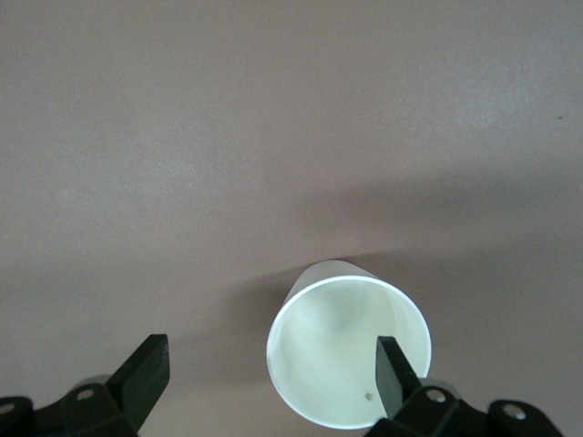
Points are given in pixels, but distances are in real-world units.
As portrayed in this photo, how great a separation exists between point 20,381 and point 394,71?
0.346 m

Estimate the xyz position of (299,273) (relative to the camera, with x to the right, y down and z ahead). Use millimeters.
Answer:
(3, 36, 246)

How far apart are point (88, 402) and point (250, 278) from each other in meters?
0.150

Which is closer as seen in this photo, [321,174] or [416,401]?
[416,401]

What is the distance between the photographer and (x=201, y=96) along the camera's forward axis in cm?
23.5

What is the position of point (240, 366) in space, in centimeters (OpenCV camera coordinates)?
(-3.9, 10.4, 25.4)

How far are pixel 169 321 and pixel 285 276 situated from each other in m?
0.090

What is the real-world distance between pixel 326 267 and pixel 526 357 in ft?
0.552

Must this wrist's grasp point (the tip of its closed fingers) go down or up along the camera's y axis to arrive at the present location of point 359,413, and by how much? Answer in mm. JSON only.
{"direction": "down", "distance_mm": 33}

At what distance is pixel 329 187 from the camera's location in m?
0.240

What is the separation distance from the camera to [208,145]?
238 mm

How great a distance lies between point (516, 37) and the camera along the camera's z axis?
22.8cm

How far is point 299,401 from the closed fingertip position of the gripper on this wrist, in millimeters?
29

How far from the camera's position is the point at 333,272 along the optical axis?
0.180 meters

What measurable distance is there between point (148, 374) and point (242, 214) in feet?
0.425

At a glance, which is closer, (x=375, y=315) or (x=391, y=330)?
(x=391, y=330)

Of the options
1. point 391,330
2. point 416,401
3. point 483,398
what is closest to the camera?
point 416,401

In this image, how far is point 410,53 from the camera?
230 mm

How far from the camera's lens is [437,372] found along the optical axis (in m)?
0.252

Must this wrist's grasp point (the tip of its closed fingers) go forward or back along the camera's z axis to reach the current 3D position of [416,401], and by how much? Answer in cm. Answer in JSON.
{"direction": "back", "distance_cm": 6.2}

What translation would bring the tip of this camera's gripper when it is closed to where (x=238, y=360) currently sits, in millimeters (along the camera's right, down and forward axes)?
(-30, 38, 90)

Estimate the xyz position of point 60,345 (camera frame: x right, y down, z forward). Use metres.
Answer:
(-0.171, 0.090, 0.255)

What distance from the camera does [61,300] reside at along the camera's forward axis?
25.2 cm

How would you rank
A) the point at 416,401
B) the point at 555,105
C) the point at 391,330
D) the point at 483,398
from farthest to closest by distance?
the point at 483,398 > the point at 555,105 > the point at 391,330 > the point at 416,401

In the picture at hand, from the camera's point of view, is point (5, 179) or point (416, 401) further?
point (5, 179)

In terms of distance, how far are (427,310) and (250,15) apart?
234 mm

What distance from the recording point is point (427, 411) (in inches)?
3.82
